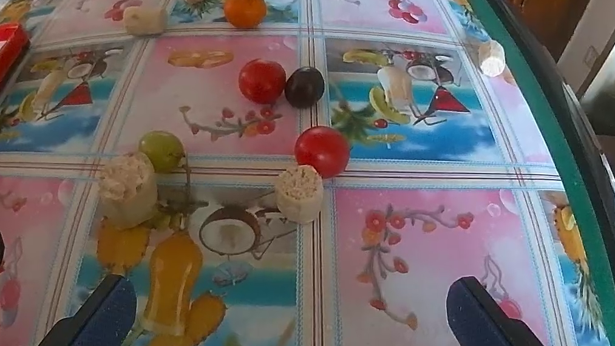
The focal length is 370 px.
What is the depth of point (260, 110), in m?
0.25
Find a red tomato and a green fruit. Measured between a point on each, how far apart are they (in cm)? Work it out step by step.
Red tomato: at (320, 146), depth ≈ 19.8 cm
Green fruit: at (164, 152), depth ≈ 20.8 cm
Gap in the image plane ≈ 8.8 cm
Depth gap = 20.8 - 19.8 = 1.0 cm
Straight-line distance = √(gap in the image plane² + depth gap²) = √(8.8² + 1.0²) = 8.9 cm
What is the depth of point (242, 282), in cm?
18.1
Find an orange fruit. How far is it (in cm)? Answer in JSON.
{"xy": [246, 9], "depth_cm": 28.5}
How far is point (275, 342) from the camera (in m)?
0.16
